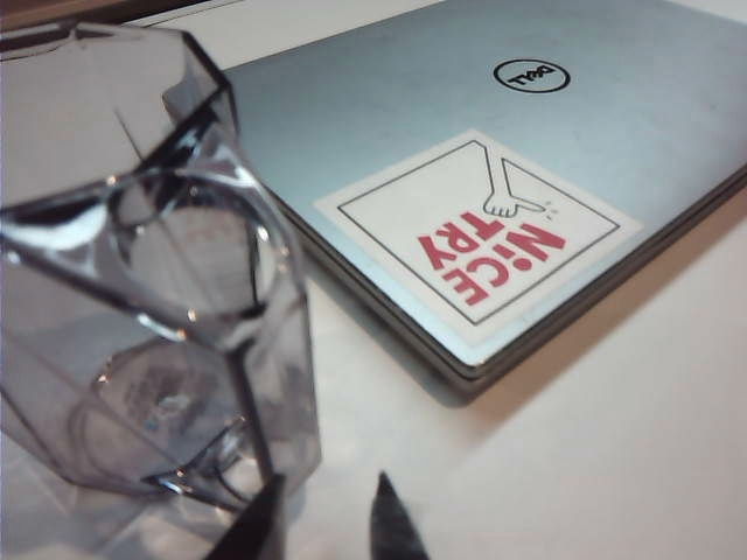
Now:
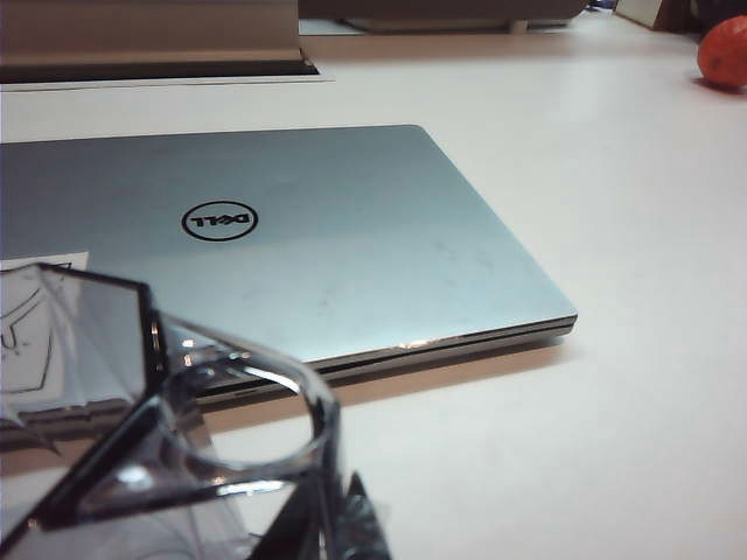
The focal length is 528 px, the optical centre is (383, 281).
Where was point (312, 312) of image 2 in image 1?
[712, 117]
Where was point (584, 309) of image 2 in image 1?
out of view
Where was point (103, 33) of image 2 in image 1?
out of view
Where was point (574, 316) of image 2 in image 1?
out of view
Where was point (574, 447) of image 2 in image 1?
out of view
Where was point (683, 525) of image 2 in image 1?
out of view
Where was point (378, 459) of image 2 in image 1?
out of view
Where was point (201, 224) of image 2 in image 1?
[522, 84]
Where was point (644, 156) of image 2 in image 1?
out of view
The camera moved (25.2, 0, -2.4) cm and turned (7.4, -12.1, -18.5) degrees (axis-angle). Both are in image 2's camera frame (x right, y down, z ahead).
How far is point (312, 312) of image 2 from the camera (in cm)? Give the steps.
In image 1: (712, 117)
Lens distortion: small
Without the rotation = (712, 117) rotated by (-7.4, 12.1, 18.5) degrees = (915, 315)
Disparity in x = 915 - 312 = 603 px
Pixels from centre = 915 - 383 = 532 px
Depth = (focal length · move right - pixels from centre · move ahead) / disparity = (528 · 25.2 - 532 · (-2.4)) / 603 = (13305.6 - (-1276.8)) / 603 = 14582.4 / 603 = 24.2 cm
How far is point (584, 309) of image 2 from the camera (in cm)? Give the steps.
In image 1: out of view, so can't triangulate
Depth by eye ≈ 29.3 cm
